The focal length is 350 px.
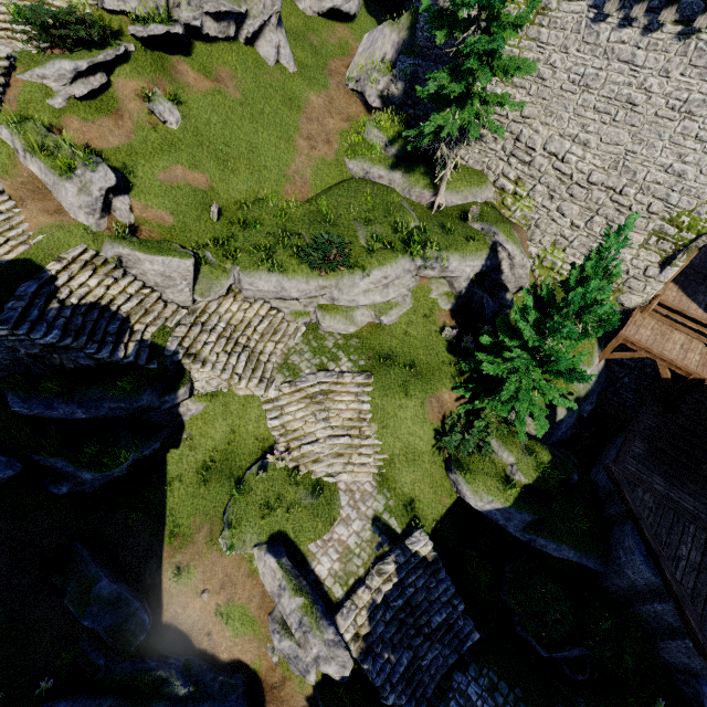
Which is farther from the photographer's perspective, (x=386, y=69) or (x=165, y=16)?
(x=386, y=69)

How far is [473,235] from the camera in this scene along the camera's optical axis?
1474cm

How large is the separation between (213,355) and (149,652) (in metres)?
9.44

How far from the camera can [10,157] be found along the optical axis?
1156 cm

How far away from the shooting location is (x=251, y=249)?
1355 centimetres

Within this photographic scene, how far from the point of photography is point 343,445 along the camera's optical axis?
13.4 m

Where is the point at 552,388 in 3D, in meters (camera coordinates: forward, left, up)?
(13.03, -7.35, -1.28)

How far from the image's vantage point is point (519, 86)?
14797 millimetres

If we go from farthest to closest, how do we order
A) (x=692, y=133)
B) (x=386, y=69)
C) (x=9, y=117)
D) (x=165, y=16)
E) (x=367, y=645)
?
(x=386, y=69) → (x=165, y=16) → (x=692, y=133) → (x=9, y=117) → (x=367, y=645)

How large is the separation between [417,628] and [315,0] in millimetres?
30061

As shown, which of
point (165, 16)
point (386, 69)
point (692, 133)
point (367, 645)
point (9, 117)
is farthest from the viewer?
point (386, 69)

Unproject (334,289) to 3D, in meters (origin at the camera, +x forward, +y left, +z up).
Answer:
(14.16, 0.77, 2.54)

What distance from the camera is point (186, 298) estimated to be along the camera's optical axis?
43.1 feet

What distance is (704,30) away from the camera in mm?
10828

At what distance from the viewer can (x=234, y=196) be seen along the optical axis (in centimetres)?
1538

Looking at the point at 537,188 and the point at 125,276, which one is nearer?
the point at 125,276

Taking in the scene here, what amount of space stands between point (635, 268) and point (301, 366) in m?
14.8

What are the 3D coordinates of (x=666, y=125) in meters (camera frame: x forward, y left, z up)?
(12.45, -11.03, 8.03)

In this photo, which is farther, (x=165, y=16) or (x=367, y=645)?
(x=165, y=16)

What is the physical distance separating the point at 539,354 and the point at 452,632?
978 centimetres

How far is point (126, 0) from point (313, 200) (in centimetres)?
938

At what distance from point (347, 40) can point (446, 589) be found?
28.0 meters

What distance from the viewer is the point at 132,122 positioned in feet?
44.5
